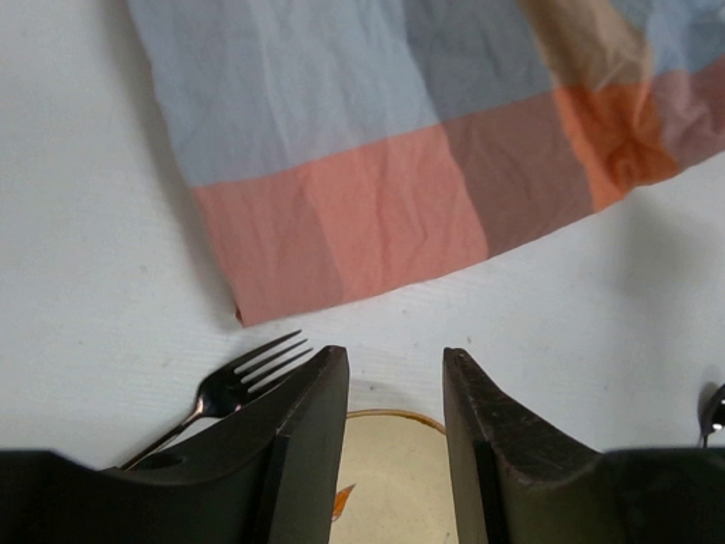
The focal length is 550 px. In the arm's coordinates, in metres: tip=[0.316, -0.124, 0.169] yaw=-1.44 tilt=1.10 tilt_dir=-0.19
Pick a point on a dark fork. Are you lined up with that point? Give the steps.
Dark fork: at (235, 385)
Spot straight below the gripper: (246, 361)
Error right in the image ~ -0.005 m
Error up in the image ~ -0.012 m
Image right, in the arm's axes = (cos(yaw), sin(yaw)) = (cos(-1.44), sin(-1.44)) = (0.130, -0.991)
Image up, in the arm's axes = (-sin(yaw), cos(yaw)) = (0.991, 0.130)
Move = error right * image right + error up * image up = -0.005 * (0.130, -0.991) + (-0.012) * (0.991, 0.130) = (-0.013, 0.003) m
Goal = tip + move = (0.316, -0.124) + (-0.013, 0.003) = (0.303, -0.121) m
Length of the move = sqrt((-0.013)**2 + 0.003**2) = 0.013 m
Lined up (within 0.02 m)? 0.013 < 0.02, so yes
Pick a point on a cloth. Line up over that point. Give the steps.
Cloth: at (389, 117)
Spot straight below the gripper: (246, 361)
Error right in the image ~ 0.075 m
Error up in the image ~ 0.140 m
Image right, in the arm's axes = (cos(yaw), sin(yaw)) = (cos(-1.44), sin(-1.44)) = (0.130, -0.991)
Image up, in the arm's axes = (-sin(yaw), cos(yaw)) = (0.991, 0.130)
Move = error right * image right + error up * image up = 0.075 * (0.130, -0.991) + 0.140 * (0.991, 0.130) = (0.148, -0.056) m
Goal = tip + move = (0.316, -0.124) + (0.148, -0.056) = (0.464, -0.180) m
Length of the move = sqrt(0.148**2 + (-0.056)**2) = 0.158 m
Lined up already (within 0.02 m)? 0.158 >= 0.02, so no
